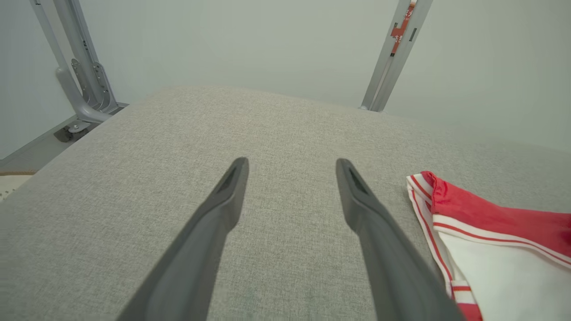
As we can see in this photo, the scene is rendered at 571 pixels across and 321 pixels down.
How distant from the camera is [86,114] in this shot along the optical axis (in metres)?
0.756

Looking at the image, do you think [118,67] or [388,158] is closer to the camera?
[388,158]

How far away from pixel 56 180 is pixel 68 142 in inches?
29.45

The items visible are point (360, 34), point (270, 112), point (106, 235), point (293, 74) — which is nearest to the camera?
point (106, 235)

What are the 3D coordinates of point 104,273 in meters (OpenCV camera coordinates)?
(-0.147, 0.098, 0.169)

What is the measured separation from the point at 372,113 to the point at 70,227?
475 millimetres

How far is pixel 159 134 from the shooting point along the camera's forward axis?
0.304m

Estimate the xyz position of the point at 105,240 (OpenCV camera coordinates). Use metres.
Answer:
(-0.160, 0.079, 0.188)

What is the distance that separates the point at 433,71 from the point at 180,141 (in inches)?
28.60

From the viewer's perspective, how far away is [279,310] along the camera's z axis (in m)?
0.166

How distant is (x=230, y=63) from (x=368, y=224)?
2.493 feet

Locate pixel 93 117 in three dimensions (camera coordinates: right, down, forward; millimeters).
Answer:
(-695, -131, 767)

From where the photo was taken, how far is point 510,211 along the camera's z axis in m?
0.235

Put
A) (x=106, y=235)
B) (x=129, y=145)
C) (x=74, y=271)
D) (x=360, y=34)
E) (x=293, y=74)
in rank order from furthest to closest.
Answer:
(x=293, y=74)
(x=360, y=34)
(x=129, y=145)
(x=106, y=235)
(x=74, y=271)

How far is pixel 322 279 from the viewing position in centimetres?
18.4

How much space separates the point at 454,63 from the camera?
622mm

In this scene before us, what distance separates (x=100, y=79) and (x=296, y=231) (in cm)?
100.2

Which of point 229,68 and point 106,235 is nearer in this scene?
point 106,235

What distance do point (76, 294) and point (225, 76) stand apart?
2.335 ft

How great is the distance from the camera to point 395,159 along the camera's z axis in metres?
0.311

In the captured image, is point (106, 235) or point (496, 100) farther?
point (496, 100)

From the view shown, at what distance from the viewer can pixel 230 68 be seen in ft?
2.423

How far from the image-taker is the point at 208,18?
65.2 cm
